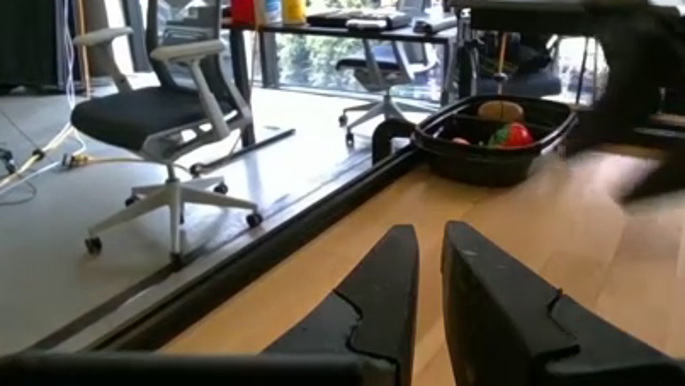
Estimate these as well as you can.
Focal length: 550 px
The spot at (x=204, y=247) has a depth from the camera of 216cm.
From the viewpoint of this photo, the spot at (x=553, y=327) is 6cm away.
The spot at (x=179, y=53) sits 177cm from the camera.
